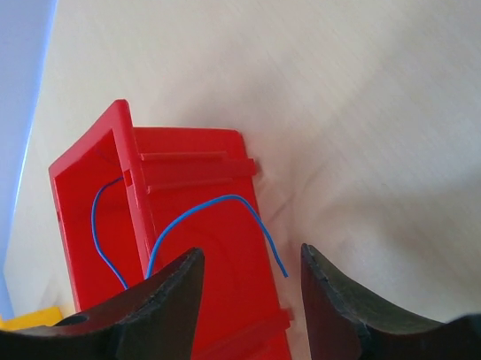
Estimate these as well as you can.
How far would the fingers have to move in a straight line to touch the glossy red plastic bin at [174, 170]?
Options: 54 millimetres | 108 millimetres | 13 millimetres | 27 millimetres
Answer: 54 millimetres
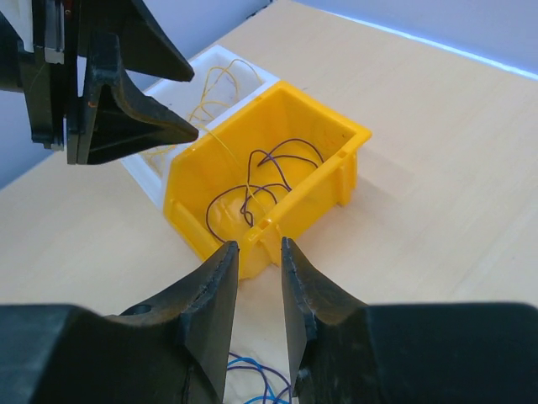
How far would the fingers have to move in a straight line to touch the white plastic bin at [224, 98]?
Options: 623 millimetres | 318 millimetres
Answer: 318 millimetres
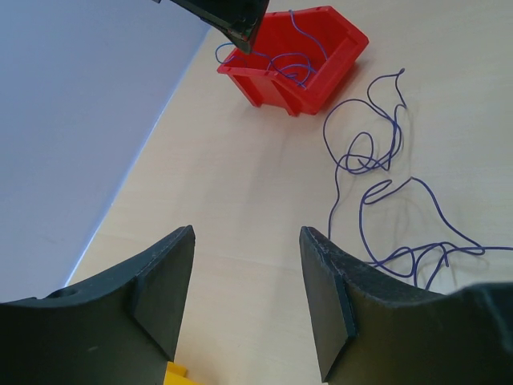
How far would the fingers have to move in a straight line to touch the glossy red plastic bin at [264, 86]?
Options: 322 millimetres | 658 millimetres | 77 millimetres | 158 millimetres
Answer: 322 millimetres
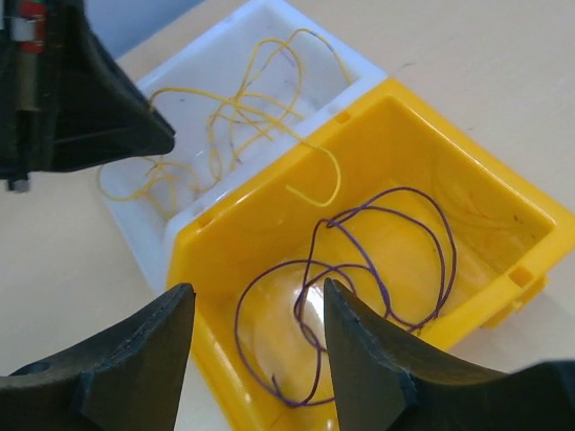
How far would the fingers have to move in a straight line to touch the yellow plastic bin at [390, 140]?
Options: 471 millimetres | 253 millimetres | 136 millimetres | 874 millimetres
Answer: 136 millimetres
